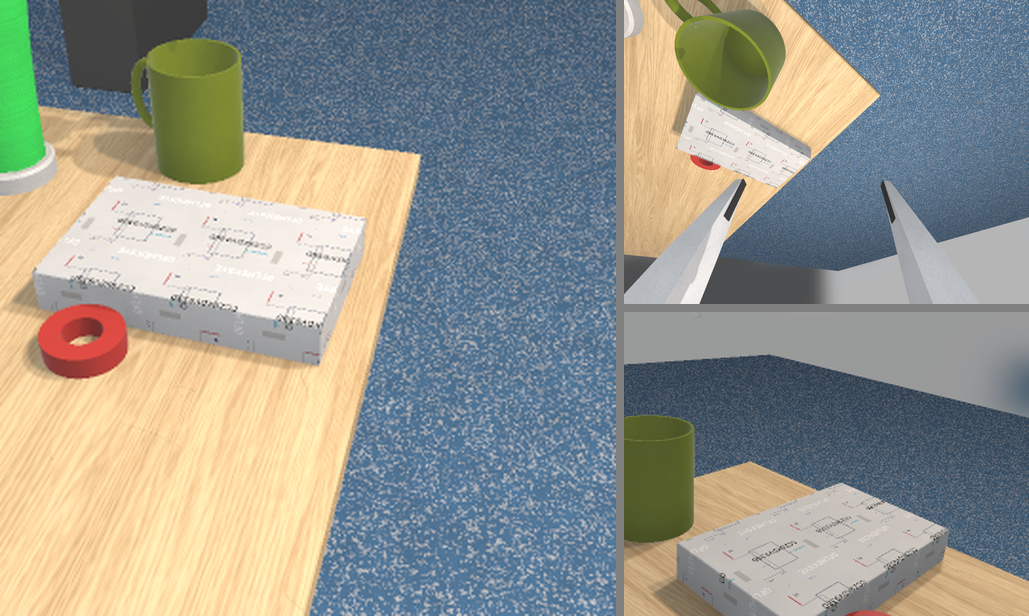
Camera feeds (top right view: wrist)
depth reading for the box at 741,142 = 33 cm.
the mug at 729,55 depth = 25 cm.
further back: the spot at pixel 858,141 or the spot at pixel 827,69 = The spot at pixel 858,141.
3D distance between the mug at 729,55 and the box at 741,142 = 16 cm.
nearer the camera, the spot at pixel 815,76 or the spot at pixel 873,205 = The spot at pixel 815,76.
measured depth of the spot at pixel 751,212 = 63 cm.
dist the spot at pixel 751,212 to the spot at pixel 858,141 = 103 cm.
